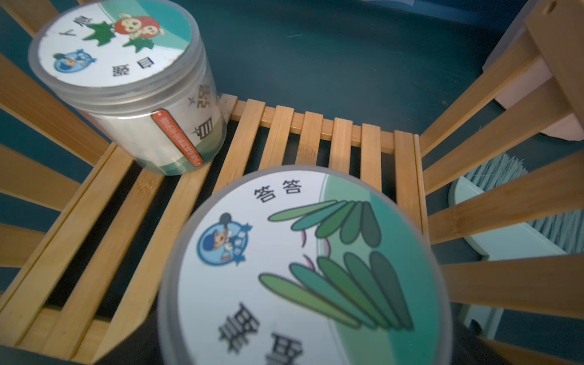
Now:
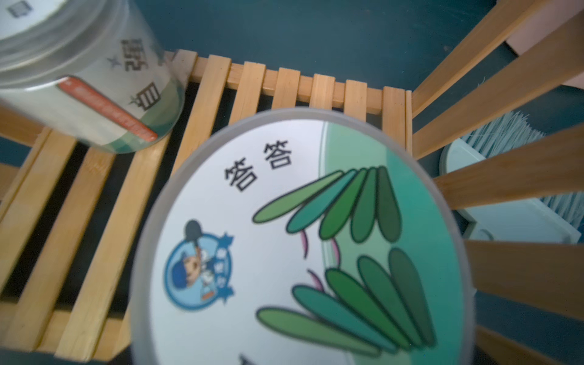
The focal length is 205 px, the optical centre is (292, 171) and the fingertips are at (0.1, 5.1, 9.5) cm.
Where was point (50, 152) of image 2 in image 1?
[106, 173]
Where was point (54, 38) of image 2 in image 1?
[164, 83]
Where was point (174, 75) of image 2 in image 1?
[221, 113]
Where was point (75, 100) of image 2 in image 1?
[158, 128]
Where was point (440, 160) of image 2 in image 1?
[449, 194]
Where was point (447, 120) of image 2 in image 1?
[451, 160]
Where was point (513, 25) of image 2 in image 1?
[498, 87]
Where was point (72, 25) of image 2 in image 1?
[177, 74]
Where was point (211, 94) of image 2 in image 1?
[248, 130]
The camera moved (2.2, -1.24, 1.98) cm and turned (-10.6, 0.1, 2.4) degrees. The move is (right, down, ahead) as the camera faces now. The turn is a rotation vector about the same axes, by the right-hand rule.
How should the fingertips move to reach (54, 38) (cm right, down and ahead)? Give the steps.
Match in image 1: (164, 83)
Lens distortion: small
With the camera's turn undone = (164, 83) rotated by (10.6, -0.1, -2.4) degrees = (145, 40)
Disparity in x = 145 - 54 = 91 px
Pixels from centre = 145 - 292 = -147 px
Depth = (focal length × move right - pixels from centre × move ahead) / disparity = (205 × 2.2 - (-147) × 1.98) / 91 = (451 - (-291.06)) / 91 = 742.06 / 91 = 8.2 cm
Right of the camera ≈ -9.7 cm
Down from the camera ≈ -4.9 cm
From the fingertips = (right, down, depth) - fingertips = (-9.7, -4.9, 8.2) - (0.1, 5.1, 9.5) = (-9.8, -10.0, -1.3) cm
Is that point where the fingertips would close? no
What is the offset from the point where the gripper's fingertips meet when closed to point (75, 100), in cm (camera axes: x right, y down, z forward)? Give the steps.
Match in image 1: (158, 128)
Lens distortion: small
With the camera's turn undone = (158, 128) rotated by (10.6, -0.1, -2.4) degrees = (147, 92)
Disparity in x = 147 - 75 = 72 px
Pixels from centre = 147 - 292 = -145 px
Depth = (focal length × move right - pixels from centre × move ahead) / disparity = (205 × 2.2 - (-145) × 1.98) / 72 = (451 - (-287.1)) / 72 = 738.1 / 72 = 10.3 cm
Right of the camera ≈ -11.0 cm
Down from the camera ≈ -3.3 cm
From the fingertips = (right, down, depth) - fingertips = (-11.0, -3.3, 10.3) - (0.1, 5.1, 9.5) = (-11.1, -8.4, 0.8) cm
Is that point where the fingertips would close? no
